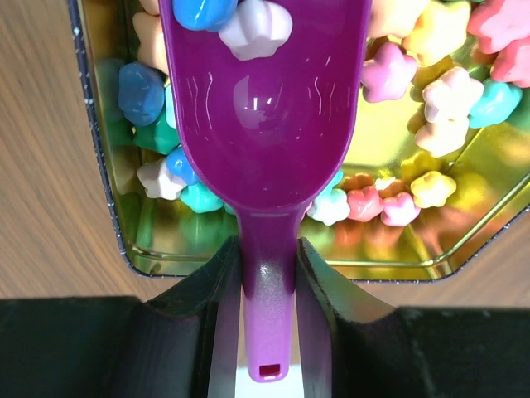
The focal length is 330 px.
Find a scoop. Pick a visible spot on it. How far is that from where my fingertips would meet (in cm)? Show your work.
Where the fingertips would meet: pixel (268, 243), depth ≈ 14.9 cm
Scoop: pixel (266, 123), depth ≈ 11.6 cm
Ahead = object depth - fingertip depth = 11.6 - 14.9 = -3.3 cm
Right of the fingertips ≈ -0.1 cm
Down from the fingertips ≈ -4.6 cm
Straight-line distance = √(ahead² + right² + down²) = √((-3.3)² + (-0.1)² + (-4.6)²) = 5.7 cm
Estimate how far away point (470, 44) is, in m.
0.134
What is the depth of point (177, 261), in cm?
15.3
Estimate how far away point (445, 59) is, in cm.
13.8
